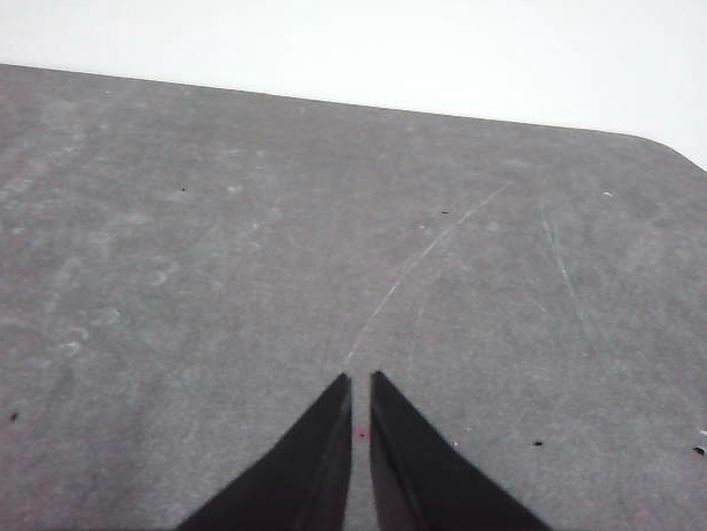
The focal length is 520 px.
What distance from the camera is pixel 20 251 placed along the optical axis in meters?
0.34

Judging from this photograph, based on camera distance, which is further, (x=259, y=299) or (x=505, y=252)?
(x=505, y=252)

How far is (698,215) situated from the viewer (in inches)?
21.30

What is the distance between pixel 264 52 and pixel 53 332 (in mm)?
468

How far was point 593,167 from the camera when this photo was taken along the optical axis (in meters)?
0.61

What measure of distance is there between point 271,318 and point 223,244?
8.8cm

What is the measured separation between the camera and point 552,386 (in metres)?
0.30

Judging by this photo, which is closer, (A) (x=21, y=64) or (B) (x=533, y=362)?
(B) (x=533, y=362)

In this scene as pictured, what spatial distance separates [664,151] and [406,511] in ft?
2.55

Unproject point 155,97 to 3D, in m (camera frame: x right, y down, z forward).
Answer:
(-0.226, -0.192, 0.604)

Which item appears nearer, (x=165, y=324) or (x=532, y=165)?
(x=165, y=324)

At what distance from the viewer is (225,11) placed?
0.61 m

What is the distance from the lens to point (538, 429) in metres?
0.28

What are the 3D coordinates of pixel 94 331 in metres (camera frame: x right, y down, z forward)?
(-0.141, 0.036, 0.288)

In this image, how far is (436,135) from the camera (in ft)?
2.09

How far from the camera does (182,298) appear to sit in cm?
32.2

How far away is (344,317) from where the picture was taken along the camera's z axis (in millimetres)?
329

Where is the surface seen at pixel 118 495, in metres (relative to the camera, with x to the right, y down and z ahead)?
(-0.095, 0.094, 0.215)

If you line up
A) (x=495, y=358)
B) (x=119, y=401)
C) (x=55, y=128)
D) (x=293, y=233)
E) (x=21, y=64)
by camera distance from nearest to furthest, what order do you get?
(x=119, y=401) → (x=495, y=358) → (x=293, y=233) → (x=55, y=128) → (x=21, y=64)

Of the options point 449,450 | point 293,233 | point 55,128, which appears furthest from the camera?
point 55,128

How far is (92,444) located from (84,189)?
24.7 cm

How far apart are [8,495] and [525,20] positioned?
0.67 metres

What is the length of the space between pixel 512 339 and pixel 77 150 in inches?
15.74
